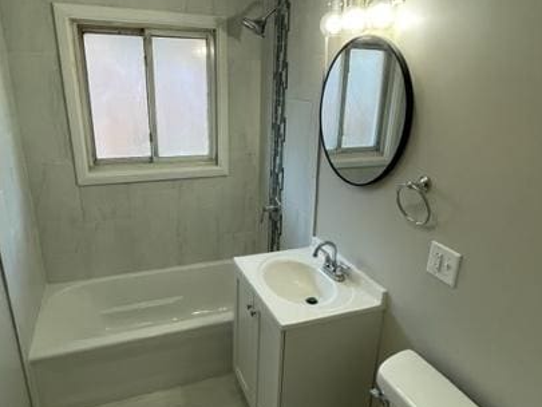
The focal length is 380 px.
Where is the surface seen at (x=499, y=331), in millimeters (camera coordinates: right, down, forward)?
(643, 361, 1105)

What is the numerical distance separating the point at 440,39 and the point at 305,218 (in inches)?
45.7

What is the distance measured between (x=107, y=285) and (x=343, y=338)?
1707 millimetres

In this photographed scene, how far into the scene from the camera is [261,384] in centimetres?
168

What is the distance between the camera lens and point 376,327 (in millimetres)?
1583

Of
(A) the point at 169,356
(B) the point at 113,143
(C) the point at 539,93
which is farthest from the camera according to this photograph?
(B) the point at 113,143

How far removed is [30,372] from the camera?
1766mm

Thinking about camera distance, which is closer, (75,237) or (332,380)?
(332,380)

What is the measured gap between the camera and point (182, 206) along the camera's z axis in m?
2.60

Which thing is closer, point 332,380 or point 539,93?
point 539,93

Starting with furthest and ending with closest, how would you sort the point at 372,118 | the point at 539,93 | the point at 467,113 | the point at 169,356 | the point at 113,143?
the point at 113,143 → the point at 169,356 → the point at 372,118 → the point at 467,113 → the point at 539,93

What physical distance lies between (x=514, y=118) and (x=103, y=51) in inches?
86.0

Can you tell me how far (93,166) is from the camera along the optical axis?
7.86ft

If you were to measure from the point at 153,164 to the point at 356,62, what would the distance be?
153 centimetres

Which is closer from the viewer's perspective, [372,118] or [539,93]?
[539,93]

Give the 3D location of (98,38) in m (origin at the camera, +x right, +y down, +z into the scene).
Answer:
(-1.03, -0.98, 2.25)

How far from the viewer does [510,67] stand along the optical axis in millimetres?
1010

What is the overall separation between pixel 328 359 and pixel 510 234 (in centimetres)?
83

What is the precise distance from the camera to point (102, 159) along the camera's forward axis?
2.42 meters

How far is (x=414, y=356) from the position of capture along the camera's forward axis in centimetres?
132

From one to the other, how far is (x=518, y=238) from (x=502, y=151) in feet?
0.76

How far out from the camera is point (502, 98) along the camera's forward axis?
104 centimetres

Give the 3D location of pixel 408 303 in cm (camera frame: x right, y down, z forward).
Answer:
(51, 37, 144)
